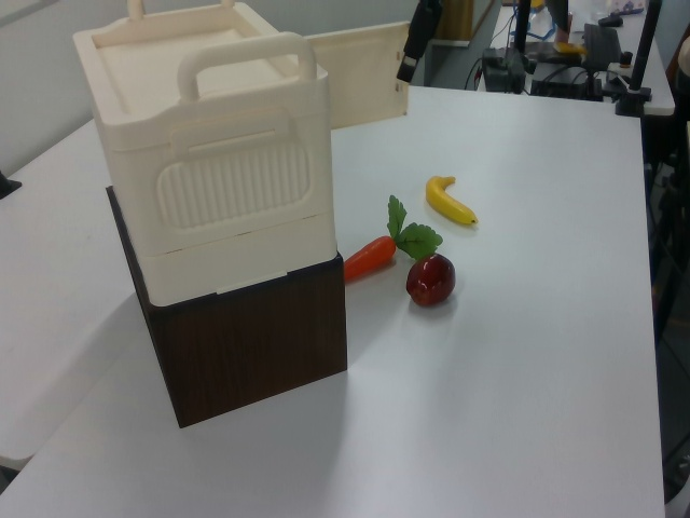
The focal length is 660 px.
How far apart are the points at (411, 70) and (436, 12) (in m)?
0.081
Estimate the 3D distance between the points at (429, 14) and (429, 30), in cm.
2.0
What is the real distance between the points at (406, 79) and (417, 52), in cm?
5.5
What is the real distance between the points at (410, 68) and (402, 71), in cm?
1.2
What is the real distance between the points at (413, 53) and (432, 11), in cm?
6.1
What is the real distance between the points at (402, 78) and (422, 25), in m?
0.086
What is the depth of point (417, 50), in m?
0.875
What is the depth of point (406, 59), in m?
0.900
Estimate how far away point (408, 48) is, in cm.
87.3
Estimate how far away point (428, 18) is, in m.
0.851
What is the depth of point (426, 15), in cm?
85.0
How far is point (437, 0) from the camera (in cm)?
86.5
